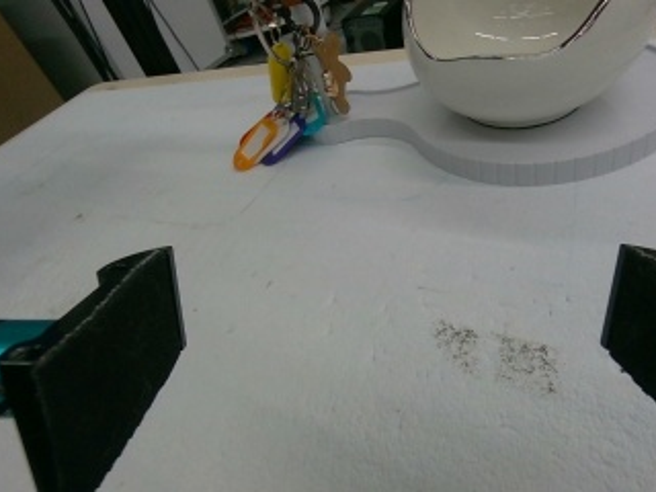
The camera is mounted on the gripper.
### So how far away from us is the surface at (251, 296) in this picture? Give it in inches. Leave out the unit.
9.7

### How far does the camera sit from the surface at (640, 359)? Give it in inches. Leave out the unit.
3.1

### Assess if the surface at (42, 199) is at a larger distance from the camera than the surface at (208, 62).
nope

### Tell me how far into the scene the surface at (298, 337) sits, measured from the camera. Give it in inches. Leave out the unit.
8.5

